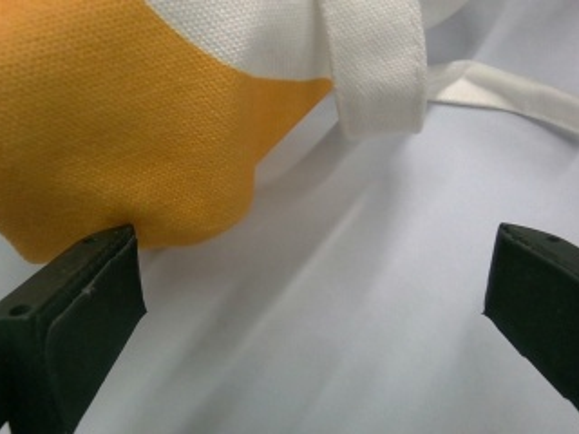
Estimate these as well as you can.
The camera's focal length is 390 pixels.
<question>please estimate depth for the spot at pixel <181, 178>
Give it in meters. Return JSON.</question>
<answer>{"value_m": 0.088}</answer>
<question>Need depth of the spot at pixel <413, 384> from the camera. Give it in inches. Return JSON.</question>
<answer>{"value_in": 5.2}</answer>
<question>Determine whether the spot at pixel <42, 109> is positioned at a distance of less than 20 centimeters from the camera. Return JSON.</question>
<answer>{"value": true}</answer>
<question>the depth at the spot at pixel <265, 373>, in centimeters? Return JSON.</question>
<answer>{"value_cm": 13.0}</answer>
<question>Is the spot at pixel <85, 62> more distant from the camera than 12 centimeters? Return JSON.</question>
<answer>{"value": false}</answer>
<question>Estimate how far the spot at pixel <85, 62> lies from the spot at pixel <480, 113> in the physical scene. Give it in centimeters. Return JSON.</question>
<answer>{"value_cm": 18.6}</answer>
